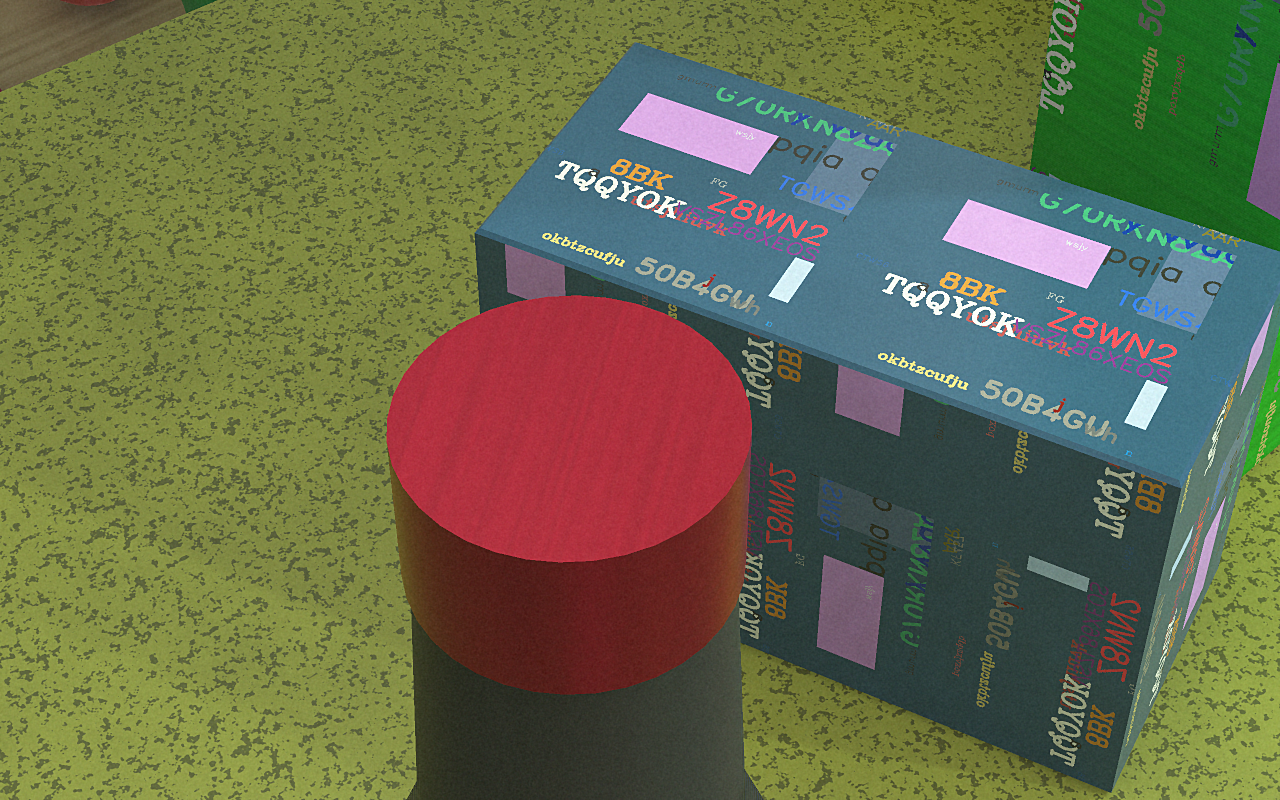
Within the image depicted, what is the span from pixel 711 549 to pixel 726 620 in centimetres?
1.2

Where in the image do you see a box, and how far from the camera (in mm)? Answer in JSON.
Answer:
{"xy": [926, 391], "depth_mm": 412}

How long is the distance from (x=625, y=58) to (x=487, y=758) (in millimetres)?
271

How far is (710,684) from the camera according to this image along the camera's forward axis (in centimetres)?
21.8

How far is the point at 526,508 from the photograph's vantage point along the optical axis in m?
0.20

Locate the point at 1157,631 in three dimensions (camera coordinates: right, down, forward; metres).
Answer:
(0.090, 0.040, 0.436)

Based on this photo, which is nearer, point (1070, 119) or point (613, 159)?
point (613, 159)

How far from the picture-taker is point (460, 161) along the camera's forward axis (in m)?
0.58

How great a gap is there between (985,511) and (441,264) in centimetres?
17.5

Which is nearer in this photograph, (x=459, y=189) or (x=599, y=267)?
(x=599, y=267)

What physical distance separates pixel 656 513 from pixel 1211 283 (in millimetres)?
251

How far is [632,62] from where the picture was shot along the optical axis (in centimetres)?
47.1

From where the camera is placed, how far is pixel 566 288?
437 millimetres

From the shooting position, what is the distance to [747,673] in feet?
1.57

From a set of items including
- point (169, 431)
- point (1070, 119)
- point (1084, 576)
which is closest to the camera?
point (1084, 576)

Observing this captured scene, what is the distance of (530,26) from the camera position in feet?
2.02

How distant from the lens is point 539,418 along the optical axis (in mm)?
207

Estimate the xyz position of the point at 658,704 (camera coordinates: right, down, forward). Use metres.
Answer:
(0.002, 0.026, 0.213)
